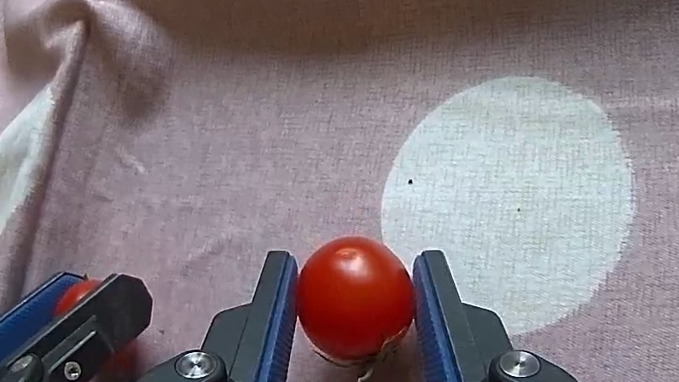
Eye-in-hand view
> Planning a pinch grasp: is the smooth red tomato near (355, 294) narrower than the 50 millimetres finger gap? Format: JSON
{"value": true}
